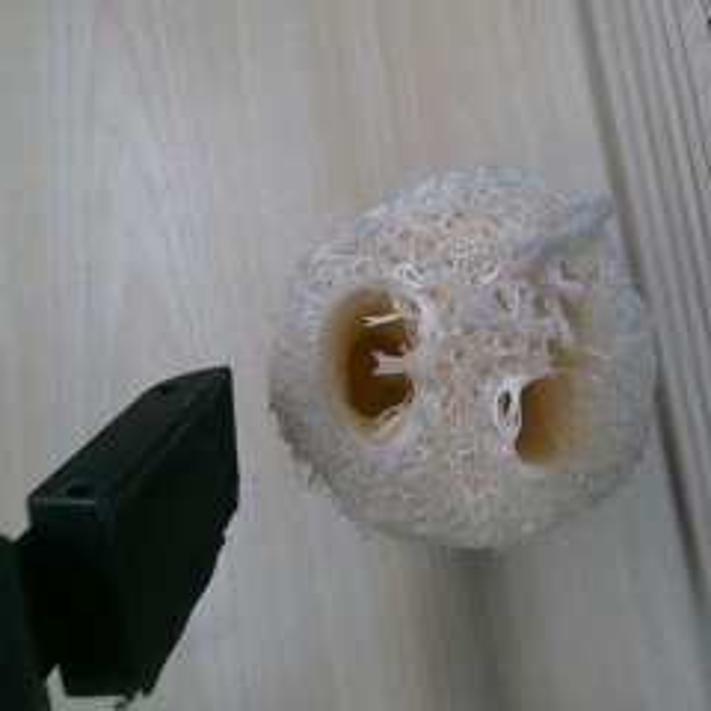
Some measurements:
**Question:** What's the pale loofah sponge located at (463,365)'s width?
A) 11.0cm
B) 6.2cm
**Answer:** B) 6.2cm

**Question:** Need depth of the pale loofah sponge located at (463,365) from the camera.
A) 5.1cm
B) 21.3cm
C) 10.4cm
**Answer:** C) 10.4cm

